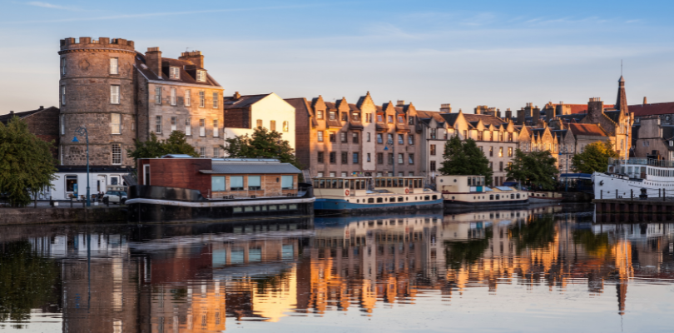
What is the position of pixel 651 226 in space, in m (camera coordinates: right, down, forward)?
(24.32, 4.59, 60.62)

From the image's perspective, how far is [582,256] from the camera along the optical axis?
38.8 meters

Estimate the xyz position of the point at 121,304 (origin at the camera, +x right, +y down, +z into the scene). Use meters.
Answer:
(-6.85, 4.39, 25.00)

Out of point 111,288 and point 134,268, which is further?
point 134,268

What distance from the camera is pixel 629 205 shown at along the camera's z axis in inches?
2950

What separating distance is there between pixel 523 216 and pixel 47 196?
45.3 metres

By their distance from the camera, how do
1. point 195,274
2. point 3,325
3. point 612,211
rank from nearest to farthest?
point 3,325 → point 195,274 → point 612,211

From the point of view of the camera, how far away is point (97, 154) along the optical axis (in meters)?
76.7

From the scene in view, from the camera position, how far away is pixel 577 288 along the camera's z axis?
28375mm

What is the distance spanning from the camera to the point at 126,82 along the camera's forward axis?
7806cm

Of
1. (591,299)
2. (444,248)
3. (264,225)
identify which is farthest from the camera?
(264,225)

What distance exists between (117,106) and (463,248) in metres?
45.7

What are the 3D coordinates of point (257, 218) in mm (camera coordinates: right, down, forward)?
(-6409, 4194, 63312)

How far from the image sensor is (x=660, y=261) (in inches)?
1439

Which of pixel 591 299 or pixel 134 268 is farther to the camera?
pixel 134 268

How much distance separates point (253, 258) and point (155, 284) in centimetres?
922

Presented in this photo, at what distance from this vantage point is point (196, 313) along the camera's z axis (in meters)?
23.6

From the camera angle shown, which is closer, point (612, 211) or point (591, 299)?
point (591, 299)

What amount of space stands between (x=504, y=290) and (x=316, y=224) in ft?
116

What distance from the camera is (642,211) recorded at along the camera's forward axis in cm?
7344

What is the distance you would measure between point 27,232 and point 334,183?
102ft

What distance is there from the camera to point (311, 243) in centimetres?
4575

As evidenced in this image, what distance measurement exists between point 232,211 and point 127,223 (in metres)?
7.95
